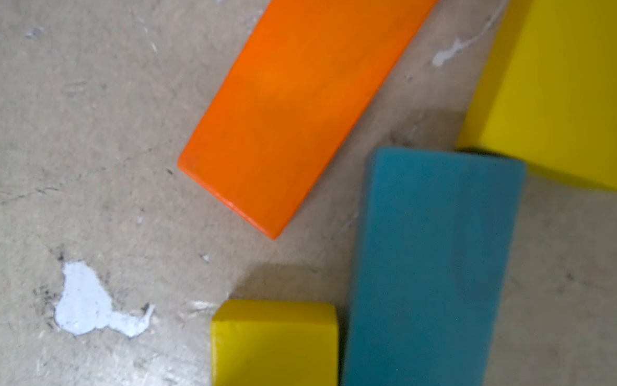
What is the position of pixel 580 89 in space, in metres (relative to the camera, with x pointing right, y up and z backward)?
(0.051, 0.018, -0.075)

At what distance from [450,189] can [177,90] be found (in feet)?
0.228

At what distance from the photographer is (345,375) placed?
7.9 cm

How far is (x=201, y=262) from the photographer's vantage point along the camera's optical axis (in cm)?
9.3

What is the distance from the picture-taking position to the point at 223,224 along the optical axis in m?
0.093

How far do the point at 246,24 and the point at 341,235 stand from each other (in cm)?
5.5

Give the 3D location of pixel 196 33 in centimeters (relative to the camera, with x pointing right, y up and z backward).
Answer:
(-2.9, 3.8, -9.2)

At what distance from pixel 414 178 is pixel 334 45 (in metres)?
0.030

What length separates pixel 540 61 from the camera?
0.075 metres

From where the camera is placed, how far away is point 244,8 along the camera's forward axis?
91mm

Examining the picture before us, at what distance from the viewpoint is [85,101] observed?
9.3cm

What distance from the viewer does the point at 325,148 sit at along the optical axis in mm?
77

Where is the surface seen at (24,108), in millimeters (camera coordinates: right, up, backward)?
(-80, 22, -93)

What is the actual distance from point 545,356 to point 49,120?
0.143 m

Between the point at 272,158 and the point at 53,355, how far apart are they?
89mm

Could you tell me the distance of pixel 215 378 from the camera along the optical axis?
79 millimetres

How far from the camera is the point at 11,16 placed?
0.304ft

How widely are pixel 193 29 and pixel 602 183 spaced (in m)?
0.095
